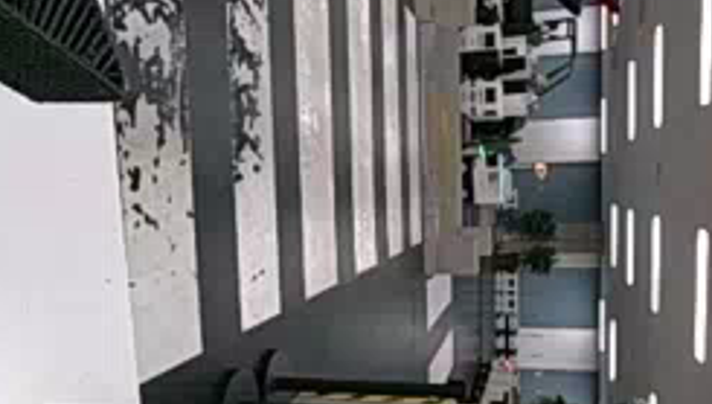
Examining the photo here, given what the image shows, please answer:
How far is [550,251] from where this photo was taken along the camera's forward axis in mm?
13161

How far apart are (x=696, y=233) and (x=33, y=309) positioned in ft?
21.696

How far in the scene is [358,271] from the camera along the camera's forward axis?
4233 mm

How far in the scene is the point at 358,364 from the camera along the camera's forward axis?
4.170 metres

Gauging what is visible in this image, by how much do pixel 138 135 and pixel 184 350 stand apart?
0.746 m

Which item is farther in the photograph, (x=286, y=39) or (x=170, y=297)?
(x=286, y=39)

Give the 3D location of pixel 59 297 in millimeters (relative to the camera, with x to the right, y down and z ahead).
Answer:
(-277, 90, 582)

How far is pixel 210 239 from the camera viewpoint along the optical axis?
7.727ft

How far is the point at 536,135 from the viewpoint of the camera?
13.411 metres

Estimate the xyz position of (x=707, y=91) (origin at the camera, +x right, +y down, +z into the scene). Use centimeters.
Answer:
(317.5, -99.1, 577.0)

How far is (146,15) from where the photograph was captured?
202.4 centimetres

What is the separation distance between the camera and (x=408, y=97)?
5.948 metres

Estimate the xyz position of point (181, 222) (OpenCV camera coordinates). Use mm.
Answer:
(-599, 73, 2169)

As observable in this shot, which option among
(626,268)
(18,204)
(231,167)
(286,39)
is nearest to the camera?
(18,204)

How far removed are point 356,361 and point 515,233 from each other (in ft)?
32.340

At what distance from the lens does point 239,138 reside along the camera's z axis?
8.589 feet

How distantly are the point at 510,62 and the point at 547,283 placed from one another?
5617mm

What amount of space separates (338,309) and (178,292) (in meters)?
1.766

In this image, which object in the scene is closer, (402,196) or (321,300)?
(321,300)

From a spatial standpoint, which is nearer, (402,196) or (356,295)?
(356,295)

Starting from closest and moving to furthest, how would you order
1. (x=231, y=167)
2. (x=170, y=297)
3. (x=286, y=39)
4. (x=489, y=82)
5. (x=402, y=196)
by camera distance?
(x=170, y=297) → (x=231, y=167) → (x=286, y=39) → (x=402, y=196) → (x=489, y=82)

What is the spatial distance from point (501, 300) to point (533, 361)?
1.470 metres

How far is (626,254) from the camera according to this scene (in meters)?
10.445
